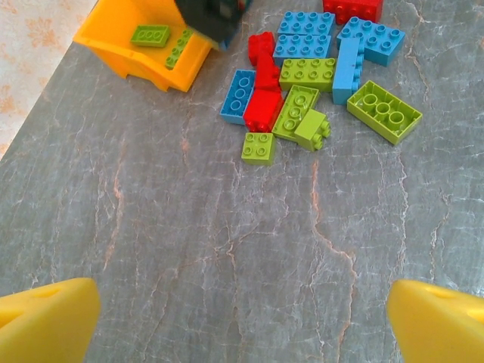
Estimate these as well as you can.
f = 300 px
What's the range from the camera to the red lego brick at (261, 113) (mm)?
327 millimeters
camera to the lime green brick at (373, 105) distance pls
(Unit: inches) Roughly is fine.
12 inches
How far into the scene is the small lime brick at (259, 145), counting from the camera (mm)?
329 millimeters
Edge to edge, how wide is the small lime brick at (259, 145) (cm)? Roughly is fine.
3 centimeters
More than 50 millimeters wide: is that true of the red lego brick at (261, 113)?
No
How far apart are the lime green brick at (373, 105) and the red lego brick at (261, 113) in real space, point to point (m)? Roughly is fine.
0.11 meters
